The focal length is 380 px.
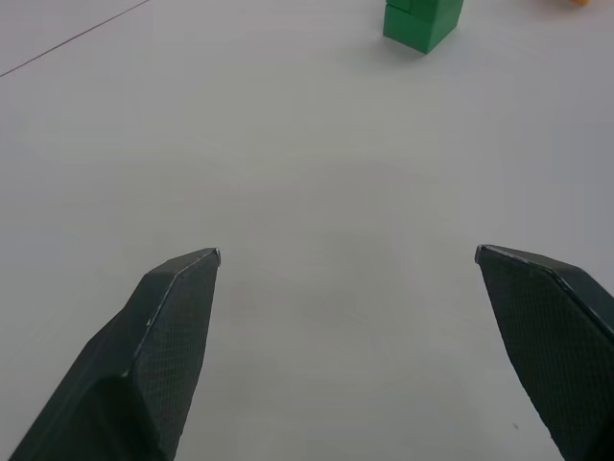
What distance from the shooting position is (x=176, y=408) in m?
0.069

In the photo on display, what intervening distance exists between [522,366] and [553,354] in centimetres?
1.1

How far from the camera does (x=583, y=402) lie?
63mm

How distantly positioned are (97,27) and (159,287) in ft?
0.878

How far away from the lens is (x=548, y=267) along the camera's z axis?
0.074 metres

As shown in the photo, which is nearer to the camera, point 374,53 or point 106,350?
point 106,350

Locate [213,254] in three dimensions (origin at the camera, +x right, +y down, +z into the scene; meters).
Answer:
(-0.024, 0.006, 0.098)

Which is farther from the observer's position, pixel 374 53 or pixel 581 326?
pixel 374 53

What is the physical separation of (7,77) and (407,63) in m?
0.248

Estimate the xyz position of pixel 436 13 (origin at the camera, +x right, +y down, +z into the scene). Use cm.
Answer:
(6.7, -11.4, 19.5)

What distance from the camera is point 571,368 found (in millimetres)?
65

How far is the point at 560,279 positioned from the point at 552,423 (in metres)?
0.027

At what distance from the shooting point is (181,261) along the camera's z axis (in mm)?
84

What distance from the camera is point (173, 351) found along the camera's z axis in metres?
0.069

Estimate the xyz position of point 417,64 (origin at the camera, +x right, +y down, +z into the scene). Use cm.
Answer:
(6.1, -9.3, 20.9)

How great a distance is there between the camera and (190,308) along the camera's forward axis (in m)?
0.078

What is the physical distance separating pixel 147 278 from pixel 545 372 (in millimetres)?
79

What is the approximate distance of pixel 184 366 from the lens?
2.89 inches

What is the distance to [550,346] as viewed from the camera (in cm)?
7.1

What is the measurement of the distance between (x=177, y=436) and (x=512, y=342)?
2.83 inches
